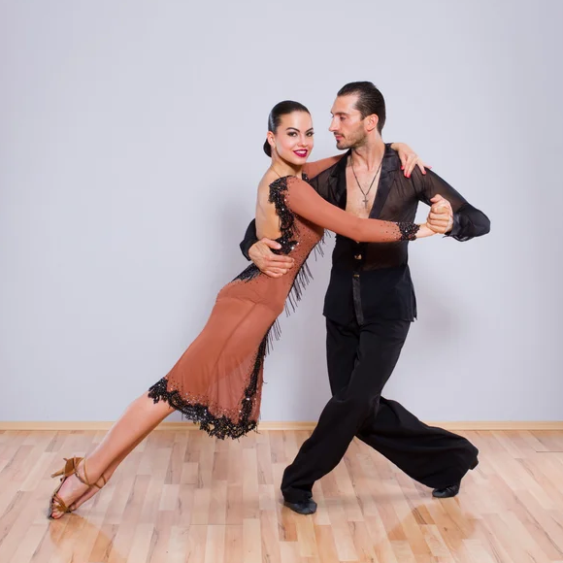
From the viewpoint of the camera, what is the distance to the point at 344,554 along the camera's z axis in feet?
10.8

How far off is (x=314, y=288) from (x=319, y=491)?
109 centimetres

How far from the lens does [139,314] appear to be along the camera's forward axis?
4655mm

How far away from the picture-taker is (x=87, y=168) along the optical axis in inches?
178

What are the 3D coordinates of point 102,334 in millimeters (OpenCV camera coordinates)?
(-880, 260, 4666)

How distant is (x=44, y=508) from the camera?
368cm

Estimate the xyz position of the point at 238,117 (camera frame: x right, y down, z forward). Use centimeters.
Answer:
(-20, -77, 449)

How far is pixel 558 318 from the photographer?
4731 millimetres

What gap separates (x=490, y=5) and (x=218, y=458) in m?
2.46

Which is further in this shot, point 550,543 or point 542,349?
point 542,349

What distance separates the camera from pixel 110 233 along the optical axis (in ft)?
15.0

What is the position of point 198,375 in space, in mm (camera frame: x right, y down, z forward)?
(-305, 344, 3486)

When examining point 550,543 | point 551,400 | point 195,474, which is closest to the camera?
point 550,543

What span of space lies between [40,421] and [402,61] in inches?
98.1

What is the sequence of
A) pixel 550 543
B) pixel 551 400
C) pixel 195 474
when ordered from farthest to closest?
pixel 551 400, pixel 195 474, pixel 550 543

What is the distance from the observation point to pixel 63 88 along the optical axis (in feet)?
14.7

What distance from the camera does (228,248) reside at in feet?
15.0

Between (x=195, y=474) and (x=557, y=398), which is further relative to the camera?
(x=557, y=398)

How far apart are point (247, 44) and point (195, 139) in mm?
506

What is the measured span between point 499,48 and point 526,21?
18 cm

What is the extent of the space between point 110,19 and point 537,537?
9.59 ft

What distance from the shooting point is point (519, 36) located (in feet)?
14.8
